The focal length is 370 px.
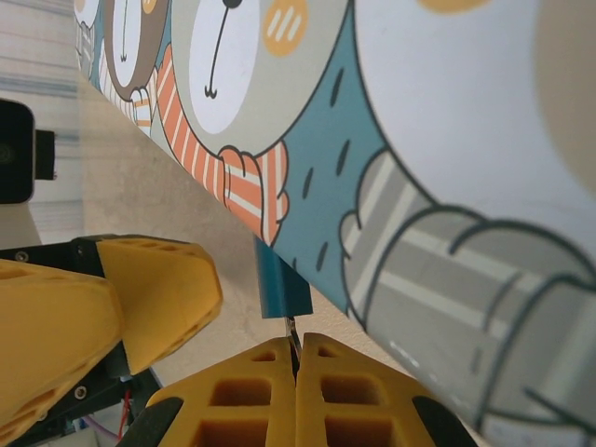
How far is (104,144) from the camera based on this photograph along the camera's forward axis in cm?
41.7

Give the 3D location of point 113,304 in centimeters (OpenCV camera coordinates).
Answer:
(-4.6, 2.0, 9.0)

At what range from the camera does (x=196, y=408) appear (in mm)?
61

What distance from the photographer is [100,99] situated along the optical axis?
415mm

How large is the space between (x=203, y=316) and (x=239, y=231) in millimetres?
70

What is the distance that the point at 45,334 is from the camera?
8.3cm

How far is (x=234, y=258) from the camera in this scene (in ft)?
0.663

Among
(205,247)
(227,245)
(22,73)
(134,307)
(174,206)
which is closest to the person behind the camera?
(134,307)

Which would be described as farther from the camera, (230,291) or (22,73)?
(22,73)

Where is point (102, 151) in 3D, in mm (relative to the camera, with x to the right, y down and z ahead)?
(-233, -84, 428)

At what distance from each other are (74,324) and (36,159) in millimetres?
112

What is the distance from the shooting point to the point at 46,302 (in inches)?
3.31

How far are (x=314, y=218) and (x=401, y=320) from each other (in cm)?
2.2

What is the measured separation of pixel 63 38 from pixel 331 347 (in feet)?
2.176

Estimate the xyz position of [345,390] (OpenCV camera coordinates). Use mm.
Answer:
(9, 34, 73)

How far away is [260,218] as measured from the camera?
0.075 meters

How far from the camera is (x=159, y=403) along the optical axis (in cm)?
6.2

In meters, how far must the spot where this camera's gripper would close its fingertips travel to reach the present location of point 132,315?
0.085

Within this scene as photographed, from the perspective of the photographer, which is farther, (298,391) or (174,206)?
(174,206)

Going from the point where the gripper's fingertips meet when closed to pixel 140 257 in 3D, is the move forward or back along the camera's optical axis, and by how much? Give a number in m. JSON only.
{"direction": "forward", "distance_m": 0.046}

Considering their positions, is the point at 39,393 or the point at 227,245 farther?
the point at 227,245

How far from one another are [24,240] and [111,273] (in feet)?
0.151

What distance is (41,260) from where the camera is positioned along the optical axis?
0.494 ft

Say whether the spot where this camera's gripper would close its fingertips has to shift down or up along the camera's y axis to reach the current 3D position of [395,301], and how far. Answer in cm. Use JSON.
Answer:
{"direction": "up", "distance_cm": 2.4}

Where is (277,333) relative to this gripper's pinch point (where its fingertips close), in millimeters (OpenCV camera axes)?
(-12, 18, 82)

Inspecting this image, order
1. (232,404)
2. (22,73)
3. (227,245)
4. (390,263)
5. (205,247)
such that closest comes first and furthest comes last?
1. (390,263)
2. (232,404)
3. (227,245)
4. (205,247)
5. (22,73)
